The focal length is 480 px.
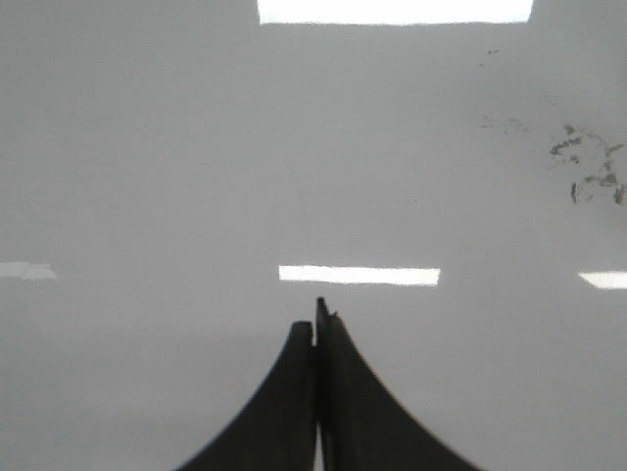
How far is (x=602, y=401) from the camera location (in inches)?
12.69

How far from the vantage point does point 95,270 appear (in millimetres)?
341

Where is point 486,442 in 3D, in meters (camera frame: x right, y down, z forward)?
(0.116, 0.143, 0.320)

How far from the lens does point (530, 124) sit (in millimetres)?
352

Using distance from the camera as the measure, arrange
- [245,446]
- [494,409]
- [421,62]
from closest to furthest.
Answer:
[245,446], [494,409], [421,62]

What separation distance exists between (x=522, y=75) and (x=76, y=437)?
1.317 feet

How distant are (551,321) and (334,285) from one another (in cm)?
14.9

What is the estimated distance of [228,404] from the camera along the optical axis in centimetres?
32.6

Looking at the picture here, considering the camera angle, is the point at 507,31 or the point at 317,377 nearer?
the point at 317,377

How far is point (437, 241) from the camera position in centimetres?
34.0

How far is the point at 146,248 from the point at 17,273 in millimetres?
91

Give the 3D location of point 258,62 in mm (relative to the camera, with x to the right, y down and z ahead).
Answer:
(-39, -121, 363)

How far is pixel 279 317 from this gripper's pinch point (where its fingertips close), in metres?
0.221

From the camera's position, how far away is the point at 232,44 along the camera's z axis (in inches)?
14.41

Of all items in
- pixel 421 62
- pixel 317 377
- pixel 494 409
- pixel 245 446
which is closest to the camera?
pixel 245 446

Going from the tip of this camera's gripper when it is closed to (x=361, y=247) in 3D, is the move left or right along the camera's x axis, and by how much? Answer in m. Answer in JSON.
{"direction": "right", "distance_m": 0.033}

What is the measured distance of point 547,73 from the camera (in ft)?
1.173

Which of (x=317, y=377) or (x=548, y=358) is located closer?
(x=317, y=377)

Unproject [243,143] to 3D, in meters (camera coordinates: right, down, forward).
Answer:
(-0.049, -0.059, 0.354)

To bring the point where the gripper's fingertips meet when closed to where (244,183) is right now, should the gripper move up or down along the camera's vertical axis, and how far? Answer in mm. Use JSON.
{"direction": "up", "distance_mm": 61}

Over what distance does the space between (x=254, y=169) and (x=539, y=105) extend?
21.2 cm

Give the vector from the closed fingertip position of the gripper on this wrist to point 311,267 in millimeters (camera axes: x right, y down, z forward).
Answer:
(-3, -2, 222)

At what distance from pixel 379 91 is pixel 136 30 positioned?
190 mm

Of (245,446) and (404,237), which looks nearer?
(245,446)

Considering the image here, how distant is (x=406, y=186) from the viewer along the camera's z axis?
1.137 feet

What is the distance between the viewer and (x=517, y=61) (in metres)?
0.360

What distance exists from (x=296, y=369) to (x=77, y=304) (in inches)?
11.68
